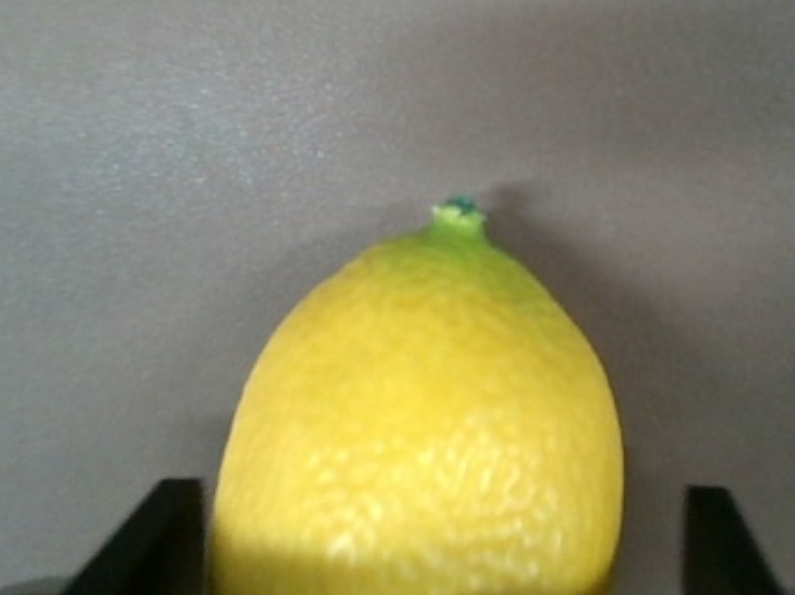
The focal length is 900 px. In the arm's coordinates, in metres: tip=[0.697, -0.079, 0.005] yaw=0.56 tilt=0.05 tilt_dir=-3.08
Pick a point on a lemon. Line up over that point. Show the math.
Lemon: pixel (422, 464)
Going straight down, the gripper lands at: (444, 536)
Gap right in the picture ~ 0.004 m
Gap up in the picture ~ 0.032 m
Picture right, in the arm's axes = (cos(yaw), sin(yaw)) = (cos(0.56), sin(0.56)) = (0.847, 0.531)
Picture up, in the arm's axes = (-sin(yaw), cos(yaw)) = (-0.531, 0.847)
Move = gap right * picture right + gap up * picture up = 0.004 * (0.847, 0.531) + 0.032 * (-0.531, 0.847) = (-0.014, 0.029) m
Target = tip + move = (0.697, -0.079) + (-0.014, 0.029) = (0.683, -0.050) m
Length of the move = sqrt((-0.014)**2 + 0.029**2) = 0.032 m
Lined up before the move (within 0.02 m)? 0.032 >= 0.02, so no
